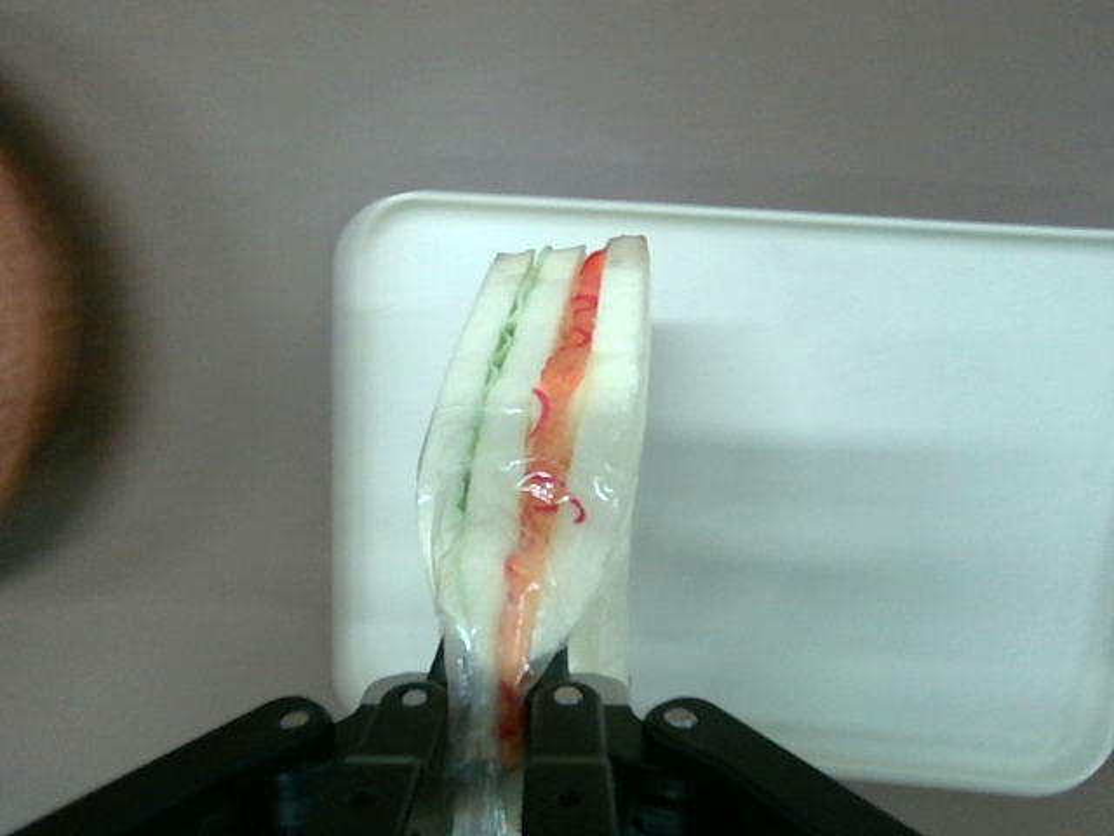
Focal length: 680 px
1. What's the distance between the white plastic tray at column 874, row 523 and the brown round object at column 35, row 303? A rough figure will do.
39 cm
